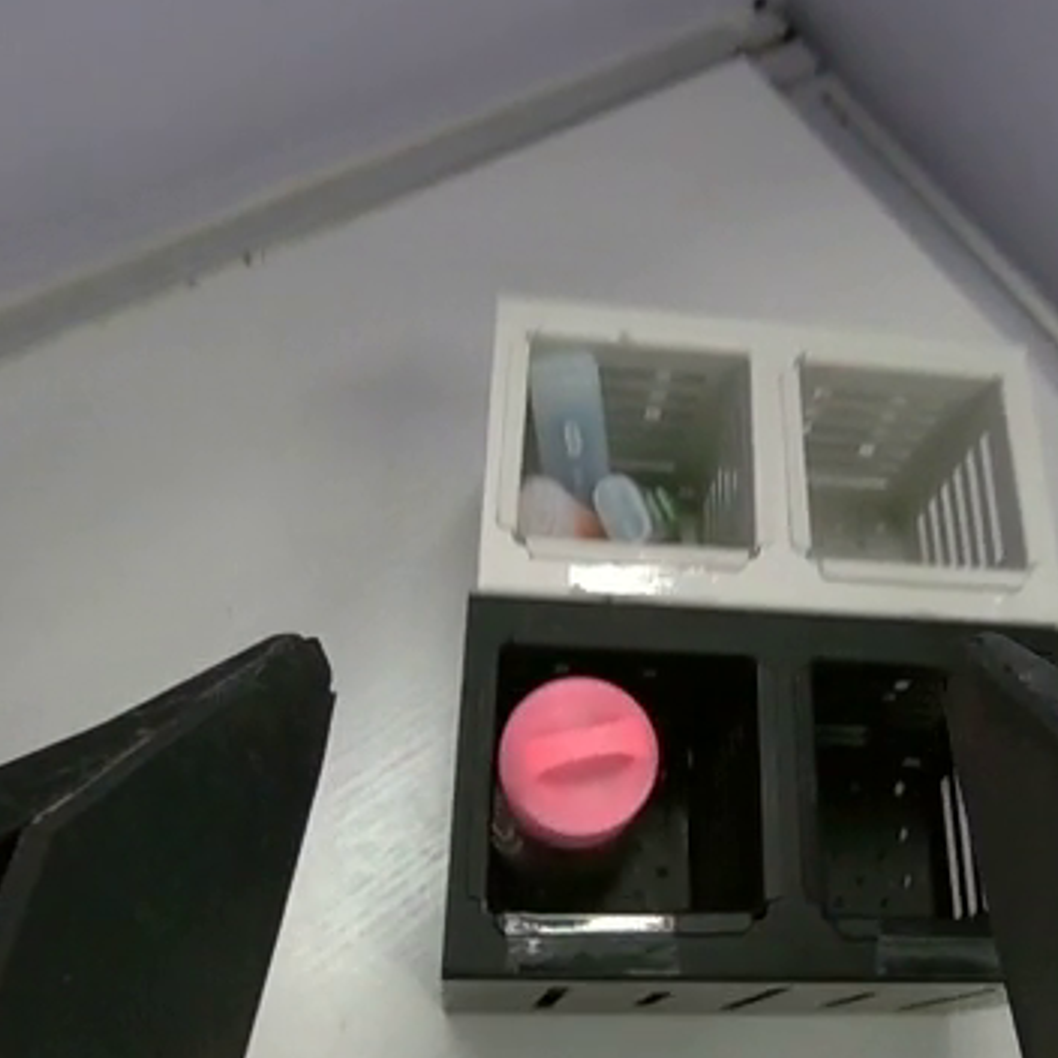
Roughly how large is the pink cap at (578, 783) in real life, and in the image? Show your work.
Real span ≈ 4.4 cm
Edges: (578, 677), (578, 849)
Span in the image = 849 − 677 = 172 px
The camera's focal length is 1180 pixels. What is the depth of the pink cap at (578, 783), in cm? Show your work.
Distance = focal length × real span ÷ span in the image = 1180 × 4.4 ÷ 172 = 30.2 cm
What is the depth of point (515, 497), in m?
0.357
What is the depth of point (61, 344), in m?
0.497
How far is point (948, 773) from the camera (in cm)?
43.6
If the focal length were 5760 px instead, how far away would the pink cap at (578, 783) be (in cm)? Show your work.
Distance = focal length × real span ÷ span in the image = 5760 × 4.4 ÷ 172 = 147.3 cm
